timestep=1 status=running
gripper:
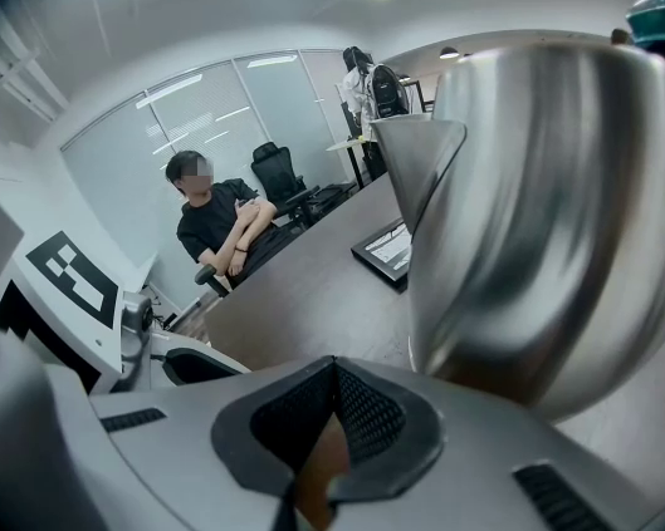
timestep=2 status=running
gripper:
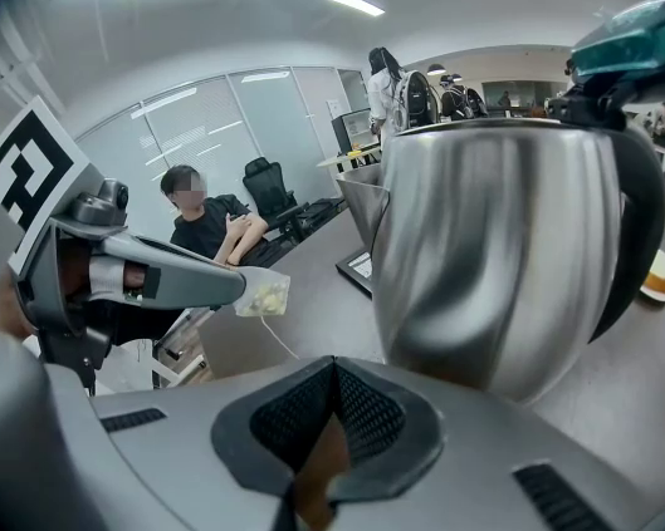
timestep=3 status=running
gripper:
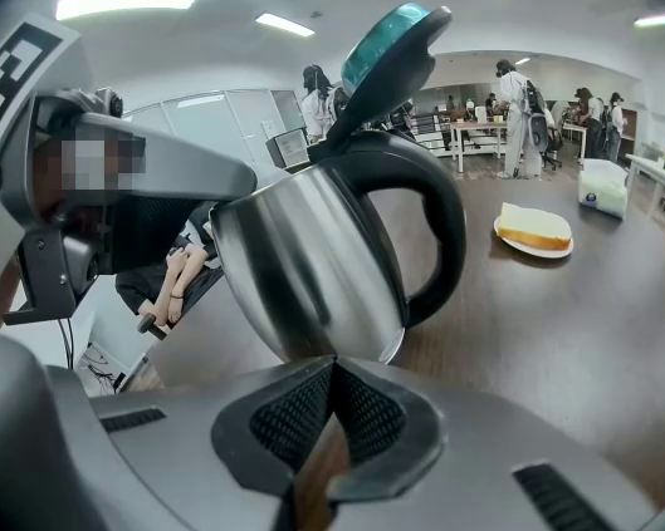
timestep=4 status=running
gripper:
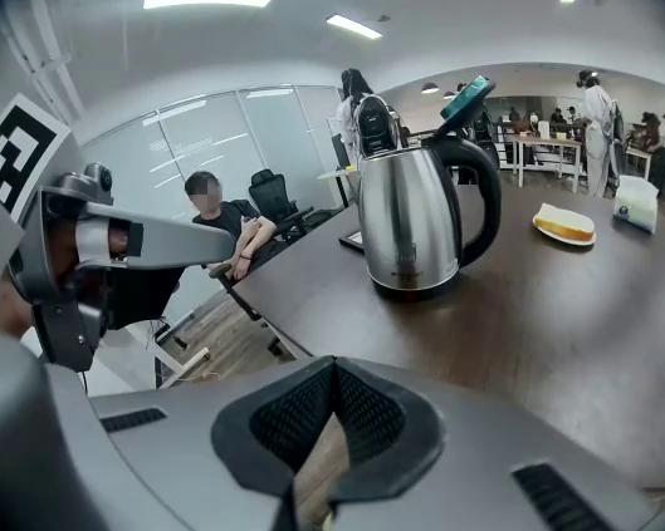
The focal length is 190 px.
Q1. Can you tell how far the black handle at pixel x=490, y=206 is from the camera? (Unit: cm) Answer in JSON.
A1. {"result_cm": 21.4}

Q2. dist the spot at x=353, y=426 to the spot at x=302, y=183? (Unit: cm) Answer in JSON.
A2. {"result_cm": 343.1}

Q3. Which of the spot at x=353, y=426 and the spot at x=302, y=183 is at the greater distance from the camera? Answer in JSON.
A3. {"result": "spot at x=302, y=183"}

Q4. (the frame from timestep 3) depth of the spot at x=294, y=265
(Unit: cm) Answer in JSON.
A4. {"result_cm": 10.6}

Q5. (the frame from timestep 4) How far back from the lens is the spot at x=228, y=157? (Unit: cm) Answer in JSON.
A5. {"result_cm": 226.5}

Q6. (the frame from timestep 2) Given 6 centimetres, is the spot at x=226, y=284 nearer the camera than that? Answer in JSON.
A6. {"result": false}

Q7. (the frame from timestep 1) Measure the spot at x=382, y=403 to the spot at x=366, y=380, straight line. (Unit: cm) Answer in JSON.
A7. {"result_cm": 1.3}

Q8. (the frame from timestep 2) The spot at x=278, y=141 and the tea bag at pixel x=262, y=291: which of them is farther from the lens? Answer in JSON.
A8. {"result": "spot at x=278, y=141"}

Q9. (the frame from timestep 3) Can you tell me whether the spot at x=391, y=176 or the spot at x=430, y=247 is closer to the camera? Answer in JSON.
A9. {"result": "spot at x=391, y=176"}

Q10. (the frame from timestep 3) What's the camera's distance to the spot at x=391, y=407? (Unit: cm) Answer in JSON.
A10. {"result_cm": 6.1}

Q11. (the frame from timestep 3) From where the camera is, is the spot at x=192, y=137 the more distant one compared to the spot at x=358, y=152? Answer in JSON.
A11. {"result": true}

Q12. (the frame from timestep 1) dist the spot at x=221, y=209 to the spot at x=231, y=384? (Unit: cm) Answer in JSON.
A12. {"result_cm": 117.8}

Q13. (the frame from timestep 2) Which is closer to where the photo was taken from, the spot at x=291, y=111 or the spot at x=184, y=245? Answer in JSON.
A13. {"result": "spot at x=184, y=245"}

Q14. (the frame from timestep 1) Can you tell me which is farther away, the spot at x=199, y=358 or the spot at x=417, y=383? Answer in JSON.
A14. {"result": "spot at x=199, y=358"}

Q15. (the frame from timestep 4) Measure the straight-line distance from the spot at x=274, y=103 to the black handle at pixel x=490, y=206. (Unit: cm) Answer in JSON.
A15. {"result_cm": 370.4}

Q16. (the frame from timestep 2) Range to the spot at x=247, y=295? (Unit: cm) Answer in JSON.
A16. {"result_cm": 15.3}

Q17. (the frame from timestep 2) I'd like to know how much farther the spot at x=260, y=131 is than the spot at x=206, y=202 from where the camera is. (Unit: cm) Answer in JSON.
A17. {"result_cm": 130.8}

